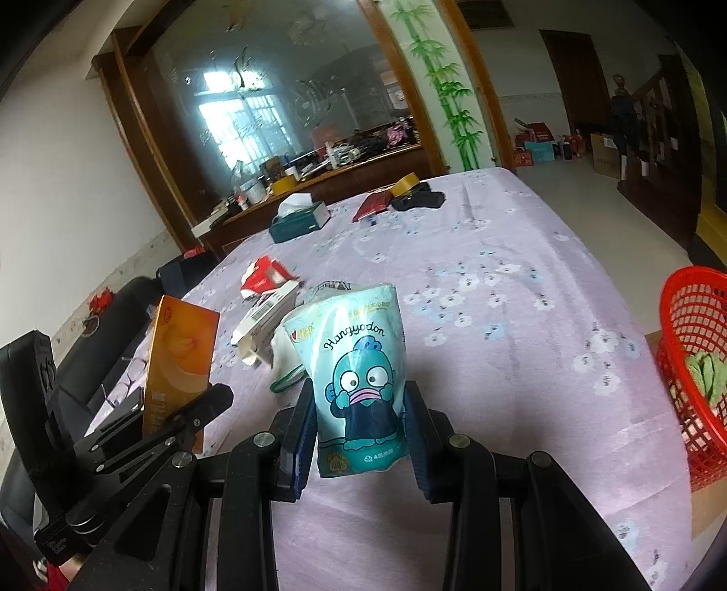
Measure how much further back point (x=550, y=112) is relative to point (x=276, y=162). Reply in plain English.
Point (x=550, y=112) sits 1.479 meters further back.
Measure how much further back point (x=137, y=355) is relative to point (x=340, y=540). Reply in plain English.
Point (x=137, y=355) sits 0.400 meters further back.
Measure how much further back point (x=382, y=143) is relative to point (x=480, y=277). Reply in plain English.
Point (x=382, y=143) sits 0.565 meters further back.
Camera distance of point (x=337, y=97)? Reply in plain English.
Approximately 0.848 meters.
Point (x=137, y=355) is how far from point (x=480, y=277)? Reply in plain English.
I get 0.742 meters.
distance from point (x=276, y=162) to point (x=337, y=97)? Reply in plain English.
I get 0.399 meters.
